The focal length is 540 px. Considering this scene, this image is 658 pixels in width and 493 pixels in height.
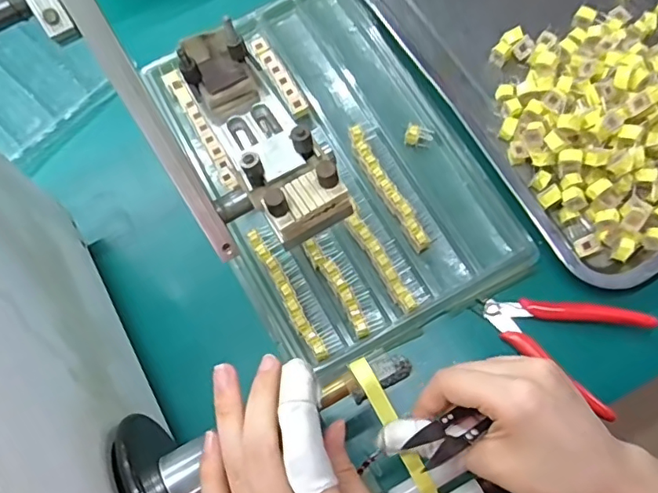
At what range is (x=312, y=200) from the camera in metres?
0.264

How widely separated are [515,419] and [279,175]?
166 mm

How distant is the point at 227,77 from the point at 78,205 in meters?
0.242

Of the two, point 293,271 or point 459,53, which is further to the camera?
point 459,53

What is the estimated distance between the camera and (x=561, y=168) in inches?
16.33

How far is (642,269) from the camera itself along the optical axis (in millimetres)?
396

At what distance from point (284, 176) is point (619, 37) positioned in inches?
12.98

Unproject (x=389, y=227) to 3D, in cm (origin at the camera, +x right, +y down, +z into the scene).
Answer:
(4.9, -1.4, 43.6)

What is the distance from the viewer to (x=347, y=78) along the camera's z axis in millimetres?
492

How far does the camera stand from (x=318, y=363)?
1.331 ft

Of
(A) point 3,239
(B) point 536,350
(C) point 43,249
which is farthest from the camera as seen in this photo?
(B) point 536,350

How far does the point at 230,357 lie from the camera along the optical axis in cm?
43.5

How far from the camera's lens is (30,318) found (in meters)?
0.274

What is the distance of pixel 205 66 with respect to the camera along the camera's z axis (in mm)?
315

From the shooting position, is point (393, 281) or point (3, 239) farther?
point (393, 281)

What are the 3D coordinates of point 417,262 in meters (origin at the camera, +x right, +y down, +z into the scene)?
(0.070, 0.014, 0.429)

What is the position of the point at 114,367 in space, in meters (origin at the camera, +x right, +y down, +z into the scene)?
(-0.134, 0.077, 0.340)

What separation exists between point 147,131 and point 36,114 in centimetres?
29.7

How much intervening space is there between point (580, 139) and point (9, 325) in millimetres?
400

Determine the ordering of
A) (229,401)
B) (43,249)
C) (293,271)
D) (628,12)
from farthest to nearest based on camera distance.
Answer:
1. (628,12)
2. (293,271)
3. (43,249)
4. (229,401)

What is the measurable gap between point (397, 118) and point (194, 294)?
0.227m

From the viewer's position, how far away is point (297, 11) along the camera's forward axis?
0.519m

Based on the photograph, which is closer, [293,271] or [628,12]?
[293,271]
